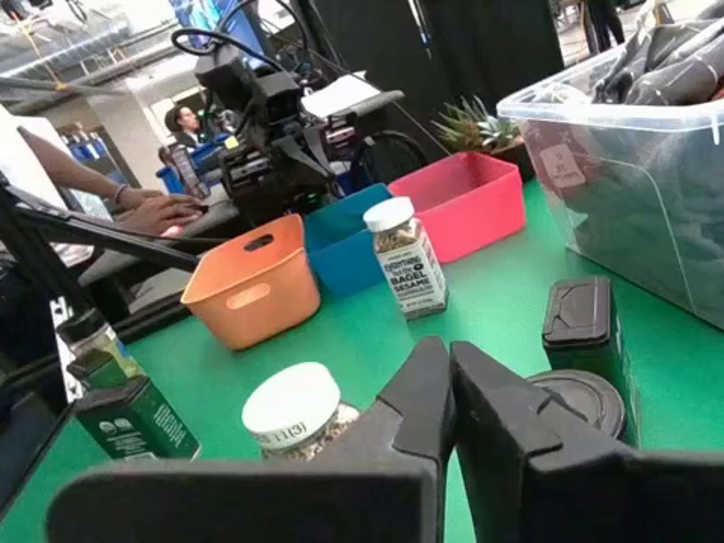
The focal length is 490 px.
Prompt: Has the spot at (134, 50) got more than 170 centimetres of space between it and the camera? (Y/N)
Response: Y

